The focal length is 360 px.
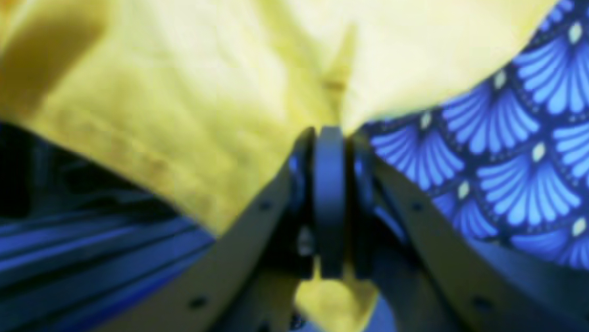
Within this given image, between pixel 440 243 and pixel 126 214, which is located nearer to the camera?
pixel 440 243

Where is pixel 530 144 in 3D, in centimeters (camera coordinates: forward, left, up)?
(11.3, -8.0, 0.7)

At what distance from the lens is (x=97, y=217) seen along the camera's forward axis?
29.1cm

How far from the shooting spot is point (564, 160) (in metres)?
0.109

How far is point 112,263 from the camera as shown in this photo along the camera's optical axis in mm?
270

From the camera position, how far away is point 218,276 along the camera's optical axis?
0.066 m

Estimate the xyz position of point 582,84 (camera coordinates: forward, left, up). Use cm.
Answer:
(10.6, -9.3, 2.7)

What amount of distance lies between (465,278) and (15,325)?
0.823 feet

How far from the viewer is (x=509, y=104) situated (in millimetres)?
115

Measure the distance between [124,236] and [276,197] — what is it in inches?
8.88

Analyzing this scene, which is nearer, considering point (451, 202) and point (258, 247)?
point (258, 247)

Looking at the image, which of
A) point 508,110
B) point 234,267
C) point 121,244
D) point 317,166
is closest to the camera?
point 234,267

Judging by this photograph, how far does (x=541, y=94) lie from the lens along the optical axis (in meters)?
0.111

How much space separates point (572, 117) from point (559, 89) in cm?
1.0

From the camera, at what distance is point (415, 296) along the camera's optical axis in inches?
2.75

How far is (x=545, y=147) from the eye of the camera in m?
0.111

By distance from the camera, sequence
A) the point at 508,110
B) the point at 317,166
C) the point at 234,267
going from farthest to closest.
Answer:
the point at 508,110
the point at 317,166
the point at 234,267

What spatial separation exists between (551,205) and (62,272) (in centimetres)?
26.5

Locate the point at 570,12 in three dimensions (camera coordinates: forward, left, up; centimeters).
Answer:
(10.8, -9.0, 5.0)

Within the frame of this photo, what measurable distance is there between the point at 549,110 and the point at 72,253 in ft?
0.882

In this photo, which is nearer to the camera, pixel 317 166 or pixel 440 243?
pixel 440 243

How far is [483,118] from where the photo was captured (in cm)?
11.9
